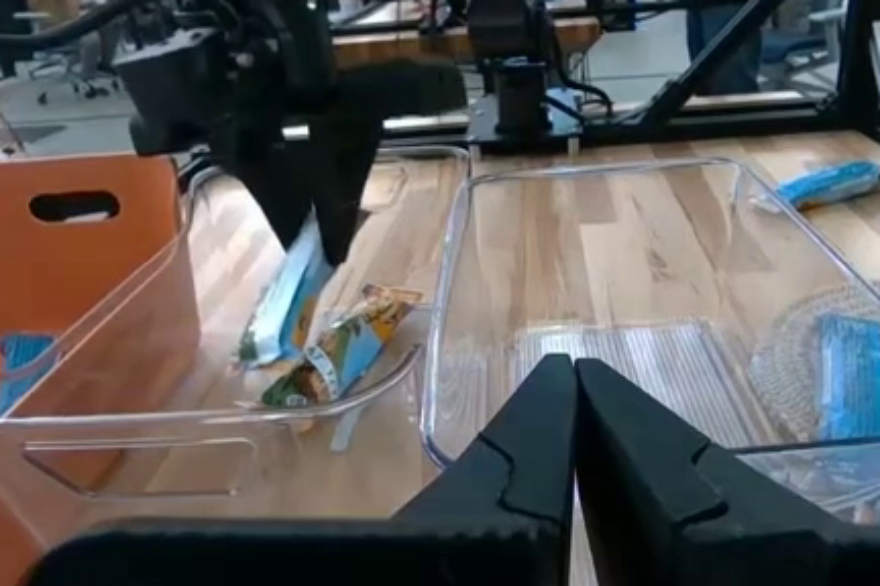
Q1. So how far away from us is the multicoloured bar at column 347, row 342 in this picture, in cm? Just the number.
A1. 37.7

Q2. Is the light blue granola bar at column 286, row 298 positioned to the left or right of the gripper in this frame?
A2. left

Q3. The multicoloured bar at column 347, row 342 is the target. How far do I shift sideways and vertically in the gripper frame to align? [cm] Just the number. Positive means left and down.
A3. (+11.3, +10.9)

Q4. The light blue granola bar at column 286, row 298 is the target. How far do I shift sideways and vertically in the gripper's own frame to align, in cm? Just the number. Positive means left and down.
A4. (+13.3, +6.9)

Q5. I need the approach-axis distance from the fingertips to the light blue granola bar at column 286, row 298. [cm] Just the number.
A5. 21.5

